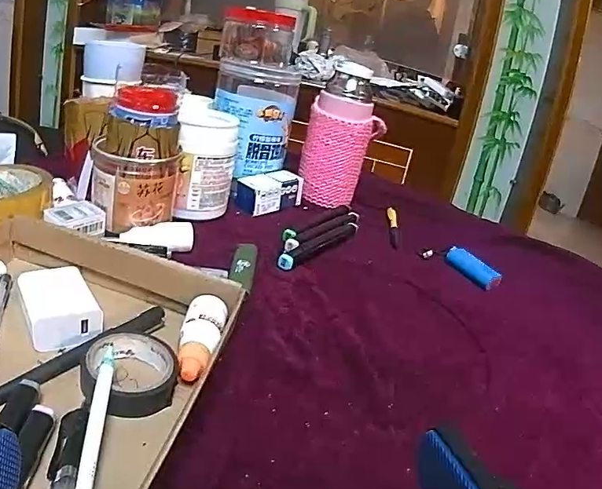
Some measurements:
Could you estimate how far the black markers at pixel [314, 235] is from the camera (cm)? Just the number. 51.0
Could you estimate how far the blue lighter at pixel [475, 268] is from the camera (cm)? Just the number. 53.6
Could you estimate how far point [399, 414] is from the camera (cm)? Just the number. 30.7
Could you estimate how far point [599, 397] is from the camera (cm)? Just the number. 38.0
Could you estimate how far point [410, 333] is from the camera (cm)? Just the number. 40.1
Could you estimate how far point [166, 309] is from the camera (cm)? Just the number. 34.2
